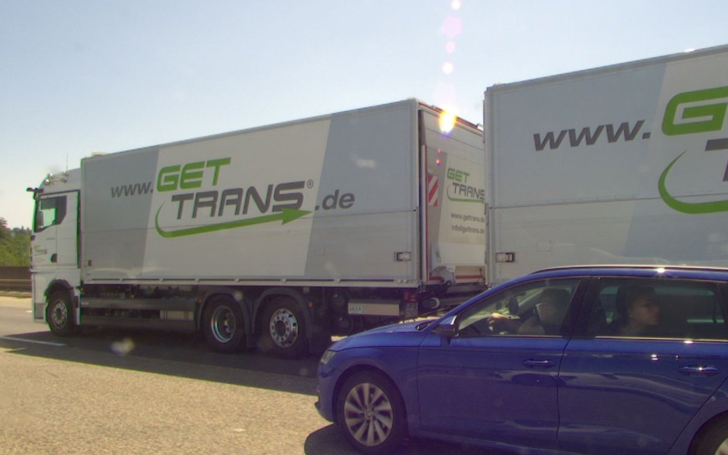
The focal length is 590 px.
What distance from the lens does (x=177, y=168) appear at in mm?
11125

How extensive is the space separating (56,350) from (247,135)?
16.7 feet

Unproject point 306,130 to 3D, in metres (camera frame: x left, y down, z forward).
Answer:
(0.86, -1.42, 9.34)

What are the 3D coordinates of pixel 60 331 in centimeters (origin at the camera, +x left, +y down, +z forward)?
(645, 216, 1330)

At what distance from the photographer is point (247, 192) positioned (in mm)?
10081

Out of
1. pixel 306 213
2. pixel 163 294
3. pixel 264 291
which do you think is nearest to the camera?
pixel 306 213

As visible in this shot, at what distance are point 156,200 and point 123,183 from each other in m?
1.17

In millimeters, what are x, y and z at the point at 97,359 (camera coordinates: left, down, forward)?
(4313, 2072, 10039)

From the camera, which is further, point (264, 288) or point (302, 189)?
point (264, 288)

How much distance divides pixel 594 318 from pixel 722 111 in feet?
11.5

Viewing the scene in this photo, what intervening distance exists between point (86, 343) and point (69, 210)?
3.00m

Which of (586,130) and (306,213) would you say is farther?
(306,213)

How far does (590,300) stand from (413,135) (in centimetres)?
488

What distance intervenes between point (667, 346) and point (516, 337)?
969mm

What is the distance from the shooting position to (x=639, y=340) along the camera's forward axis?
360 centimetres

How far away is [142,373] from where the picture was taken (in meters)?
8.55

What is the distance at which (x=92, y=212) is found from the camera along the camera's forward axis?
1276cm

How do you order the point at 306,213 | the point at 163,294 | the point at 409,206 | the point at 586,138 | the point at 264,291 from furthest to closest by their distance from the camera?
the point at 163,294 > the point at 264,291 > the point at 306,213 > the point at 409,206 > the point at 586,138

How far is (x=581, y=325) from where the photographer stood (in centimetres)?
377

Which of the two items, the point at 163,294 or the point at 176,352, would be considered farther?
the point at 163,294

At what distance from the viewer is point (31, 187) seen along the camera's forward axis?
14.0 meters

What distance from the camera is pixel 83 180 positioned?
42.5 ft

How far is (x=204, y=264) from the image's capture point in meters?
10.6
